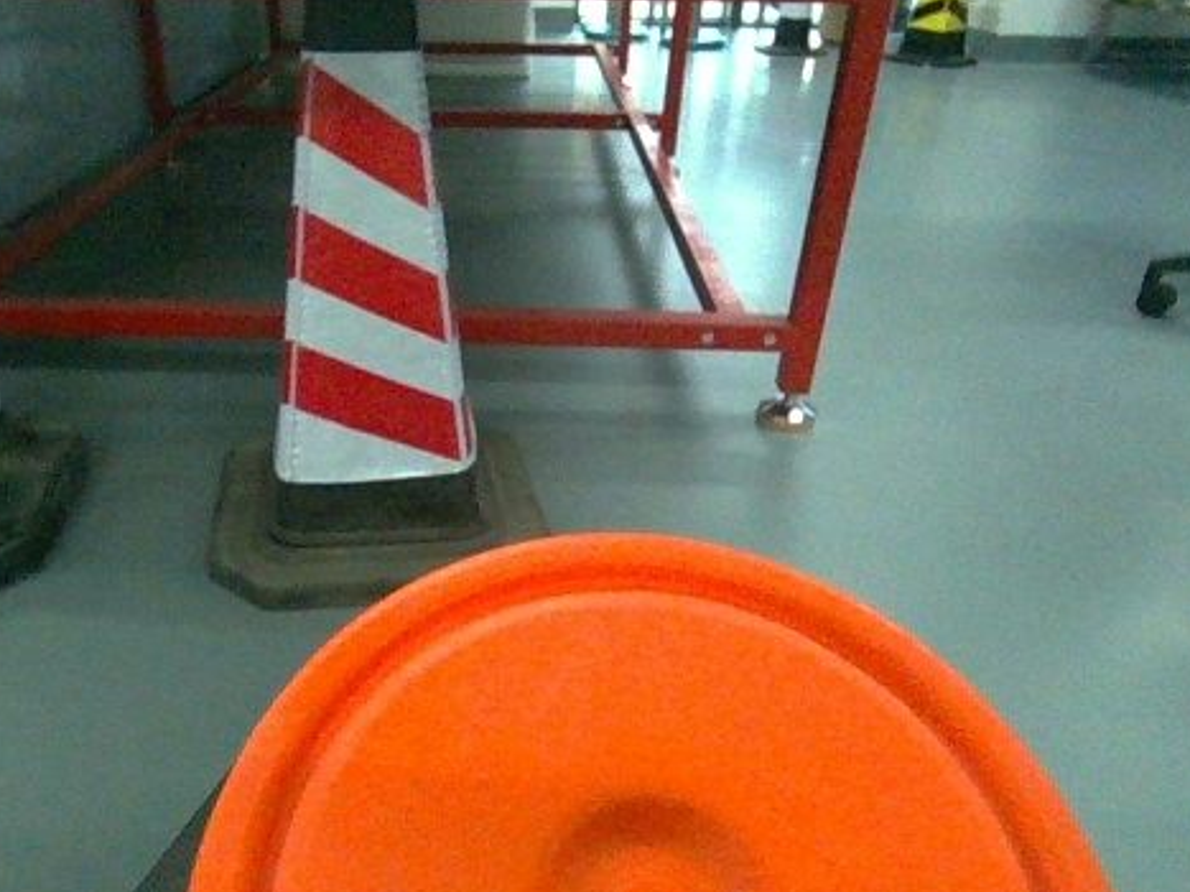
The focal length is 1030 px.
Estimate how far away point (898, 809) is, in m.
0.07
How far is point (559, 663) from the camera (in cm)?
6.8
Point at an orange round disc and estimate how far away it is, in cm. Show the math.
Position in the image: (653, 839)
Opposite edges: (215, 812), (1071, 812)
Apparent size = 1071 − 215 = 856 px
Real size ≈ 5.5 cm
Depth = focal length × real size ÷ apparent size = 1030 × 5.5 ÷ 856 = 6.6 cm
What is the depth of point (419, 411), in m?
1.04
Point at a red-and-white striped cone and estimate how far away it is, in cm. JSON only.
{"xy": [370, 276], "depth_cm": 98.4}
